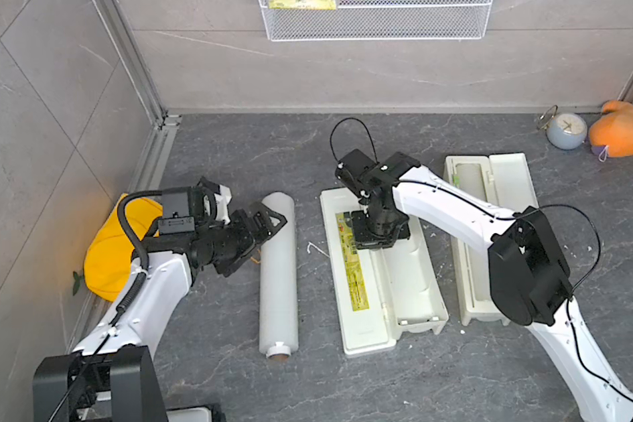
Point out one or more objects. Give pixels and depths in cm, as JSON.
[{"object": "orange plush toy", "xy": [621, 127], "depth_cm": 109.3}]
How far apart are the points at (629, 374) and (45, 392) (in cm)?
85.8
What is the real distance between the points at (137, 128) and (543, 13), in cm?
98.2
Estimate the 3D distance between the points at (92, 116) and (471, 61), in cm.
83.4
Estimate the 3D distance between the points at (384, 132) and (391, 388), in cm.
57.7
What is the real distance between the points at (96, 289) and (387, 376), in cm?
57.1
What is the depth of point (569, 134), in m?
1.136
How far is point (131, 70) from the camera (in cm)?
111.8
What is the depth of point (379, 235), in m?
0.862
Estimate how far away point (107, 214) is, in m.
1.049
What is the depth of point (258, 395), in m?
0.816
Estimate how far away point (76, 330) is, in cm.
93.7
